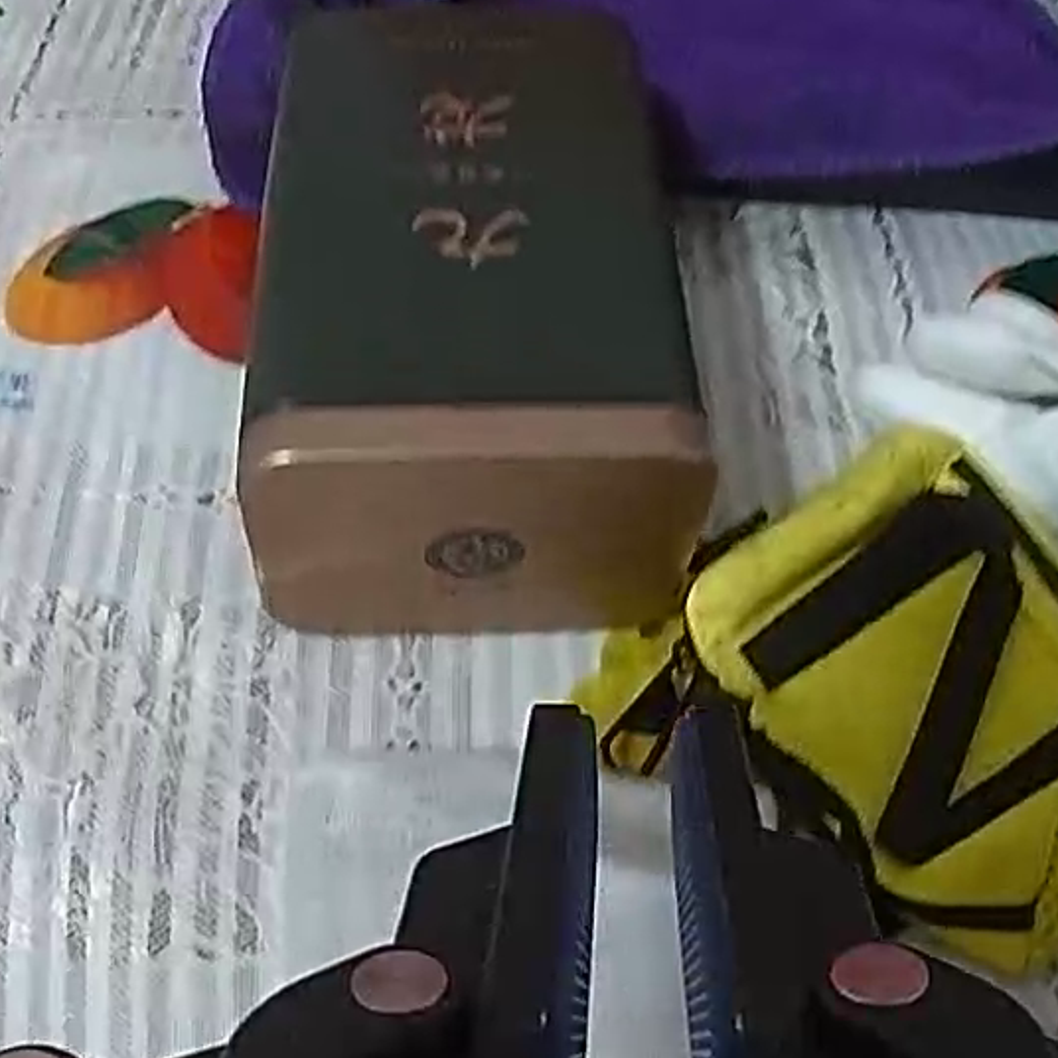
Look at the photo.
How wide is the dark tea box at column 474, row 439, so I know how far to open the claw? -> 75 millimetres
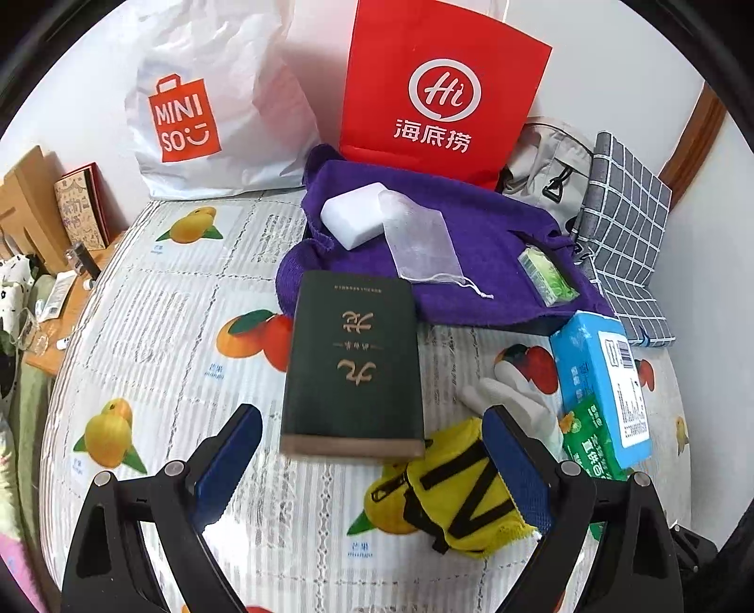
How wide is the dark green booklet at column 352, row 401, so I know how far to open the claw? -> 75 millimetres
